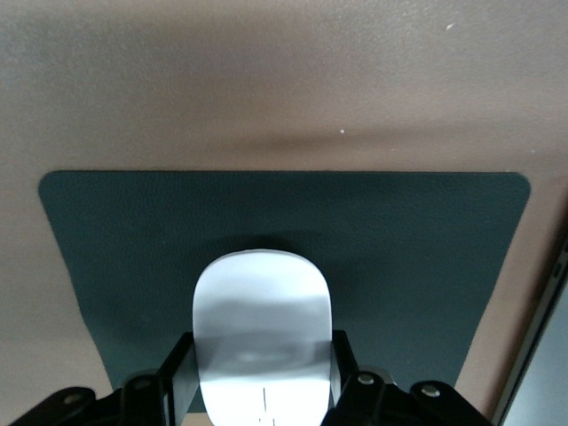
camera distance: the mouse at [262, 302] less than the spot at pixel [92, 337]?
yes
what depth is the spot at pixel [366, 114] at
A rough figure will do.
133 millimetres
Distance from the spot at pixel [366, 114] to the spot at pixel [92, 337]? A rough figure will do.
179 millimetres
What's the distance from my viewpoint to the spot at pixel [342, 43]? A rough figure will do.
121 millimetres
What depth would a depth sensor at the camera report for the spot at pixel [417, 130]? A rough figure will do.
136 millimetres
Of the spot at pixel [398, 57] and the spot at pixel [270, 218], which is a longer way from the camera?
the spot at pixel [270, 218]
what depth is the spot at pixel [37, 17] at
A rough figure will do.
114 millimetres
